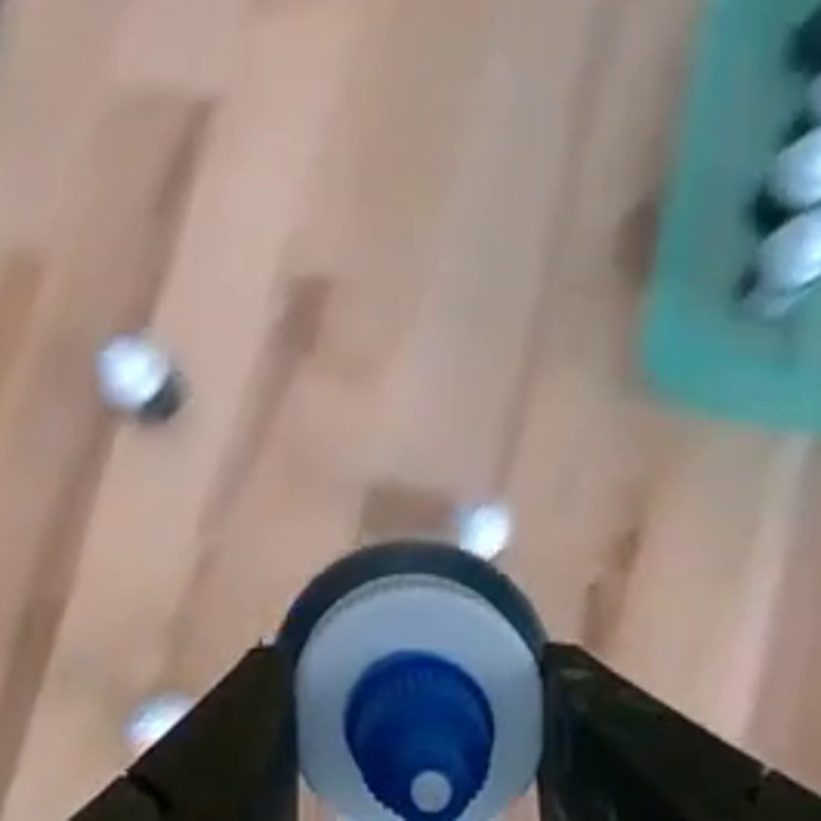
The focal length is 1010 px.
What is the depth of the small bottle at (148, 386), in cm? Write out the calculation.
True span: about 3.2 cm
Edges: (100, 354), (178, 406)
Span in pixels = sqrt((178 - 100)^2 + (406 - 354)^2) = 94 px
Depth = focal length * true span / span in pixels = 1010 * 3.2 / 94 = 34.4 cm
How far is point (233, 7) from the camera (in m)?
0.366
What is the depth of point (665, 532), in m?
0.319
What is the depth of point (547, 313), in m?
0.334
